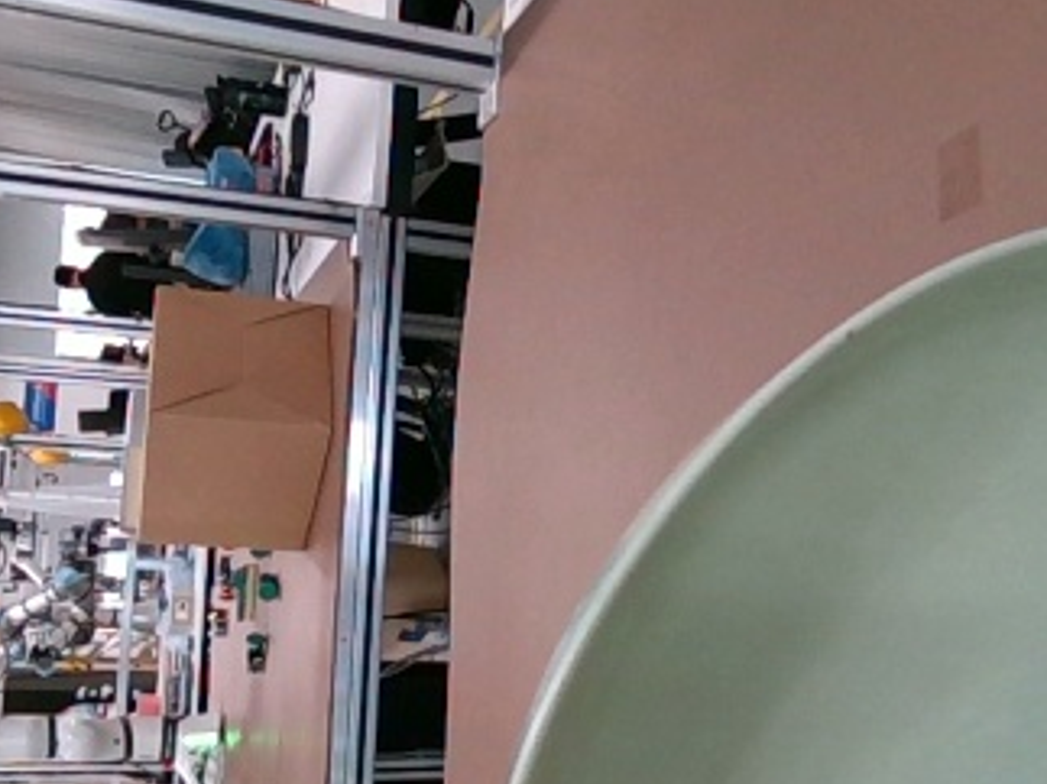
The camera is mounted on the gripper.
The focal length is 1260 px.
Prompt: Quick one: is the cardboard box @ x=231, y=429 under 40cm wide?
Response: yes

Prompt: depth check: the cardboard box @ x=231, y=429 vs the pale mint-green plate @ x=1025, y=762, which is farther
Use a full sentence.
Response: Between the cardboard box @ x=231, y=429 and the pale mint-green plate @ x=1025, y=762, the more distant from the lens is the cardboard box.

